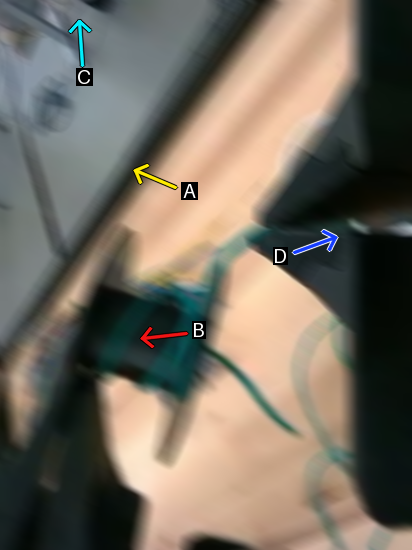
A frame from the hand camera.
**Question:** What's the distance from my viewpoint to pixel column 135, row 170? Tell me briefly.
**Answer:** It's 16 inches away.

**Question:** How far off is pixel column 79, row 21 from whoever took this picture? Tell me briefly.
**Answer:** Around 87 inches.

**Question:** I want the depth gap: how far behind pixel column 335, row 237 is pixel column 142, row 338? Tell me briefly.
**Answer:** by 2 inches

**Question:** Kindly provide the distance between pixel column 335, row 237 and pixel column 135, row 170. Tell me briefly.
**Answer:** It comes to 15 inches.

